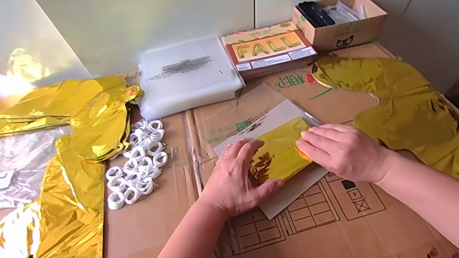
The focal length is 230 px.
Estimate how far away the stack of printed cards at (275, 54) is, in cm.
58.7
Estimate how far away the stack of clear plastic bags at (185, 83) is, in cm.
55.7
